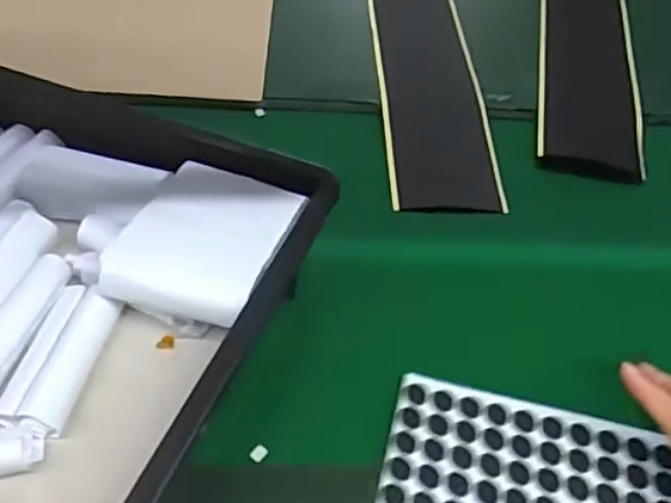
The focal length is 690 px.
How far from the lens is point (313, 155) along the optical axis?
0.690 m

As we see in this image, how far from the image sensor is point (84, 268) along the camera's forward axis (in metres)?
0.540

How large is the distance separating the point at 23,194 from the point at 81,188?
2.17 inches

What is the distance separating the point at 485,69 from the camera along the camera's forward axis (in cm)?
79.8

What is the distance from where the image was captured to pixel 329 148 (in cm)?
69.8

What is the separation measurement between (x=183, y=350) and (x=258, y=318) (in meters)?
0.075

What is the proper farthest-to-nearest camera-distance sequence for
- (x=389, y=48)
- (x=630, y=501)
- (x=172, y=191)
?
(x=389, y=48) > (x=172, y=191) > (x=630, y=501)

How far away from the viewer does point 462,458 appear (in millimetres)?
478

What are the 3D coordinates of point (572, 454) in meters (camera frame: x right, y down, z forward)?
(0.166, 0.142, 0.483)

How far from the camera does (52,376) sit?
1.562 feet

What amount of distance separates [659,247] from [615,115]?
0.163 meters

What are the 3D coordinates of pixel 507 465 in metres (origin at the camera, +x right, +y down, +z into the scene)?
(0.119, 0.148, 0.478)

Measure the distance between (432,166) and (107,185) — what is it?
31.0 centimetres

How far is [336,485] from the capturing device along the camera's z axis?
1.624 ft

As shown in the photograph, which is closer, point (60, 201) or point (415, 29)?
point (60, 201)

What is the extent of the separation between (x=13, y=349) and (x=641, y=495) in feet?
1.466

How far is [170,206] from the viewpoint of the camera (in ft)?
1.734

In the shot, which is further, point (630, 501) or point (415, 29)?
point (415, 29)

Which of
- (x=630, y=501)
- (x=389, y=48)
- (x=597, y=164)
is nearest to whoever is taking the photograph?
(x=630, y=501)

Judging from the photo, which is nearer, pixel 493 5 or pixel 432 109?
pixel 432 109

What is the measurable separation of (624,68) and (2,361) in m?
0.731

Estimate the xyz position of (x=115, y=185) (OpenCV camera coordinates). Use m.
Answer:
(-0.183, -0.055, 0.577)

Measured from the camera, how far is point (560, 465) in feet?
1.570
